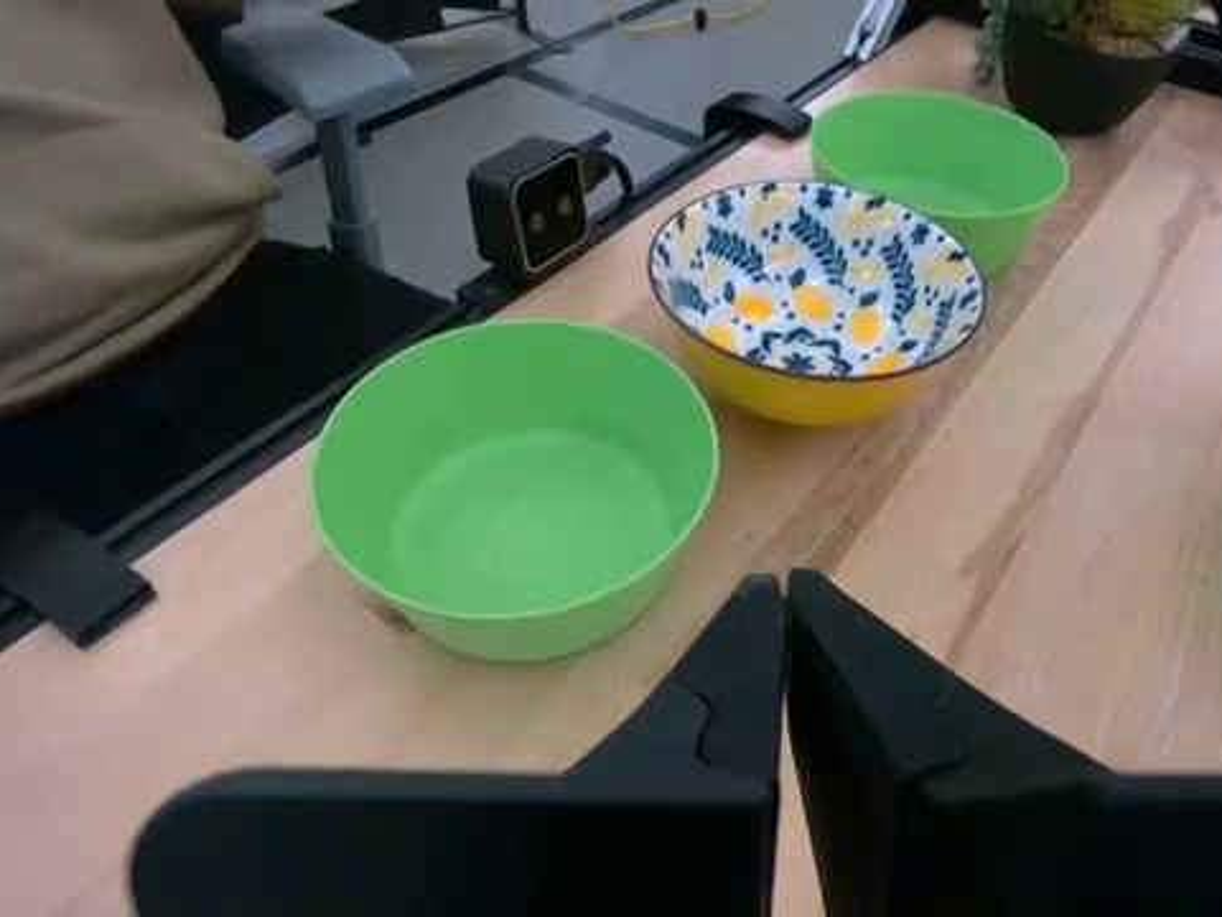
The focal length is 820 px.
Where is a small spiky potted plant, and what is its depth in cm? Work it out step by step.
Location: (1083, 52)
Edges: (978, 67), (1169, 67)
Span in pixels = 1169 - 978 = 191 px
Real span ≈ 10.7 cm
Distance from the camera = focal length · real span / span in pixels = 820 · 10.7 / 191 = 45.9 cm
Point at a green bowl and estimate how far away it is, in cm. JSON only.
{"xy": [518, 467], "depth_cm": 29.4}
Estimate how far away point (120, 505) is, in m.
0.281
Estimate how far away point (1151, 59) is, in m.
0.431
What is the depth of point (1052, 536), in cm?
28.5
